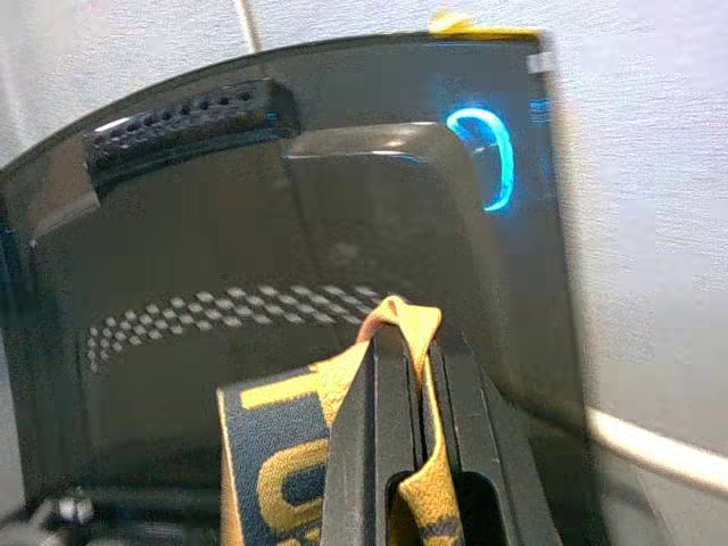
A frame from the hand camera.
the spot at pixel (x=465, y=427) depth value (inches) = 2.9
shallower of the spot at pixel (x=518, y=484) and the spot at pixel (x=213, y=288) = spot at pixel (x=518, y=484)
the spot at pixel (x=109, y=305) camera distance (inches) = 14.0
the spot at pixel (x=36, y=413) distance from lens (inches) = 15.4
the spot at pixel (x=470, y=412) camera distance (inches) = 3.0
the spot at pixel (x=378, y=490) distance from lens (inches) = 2.6
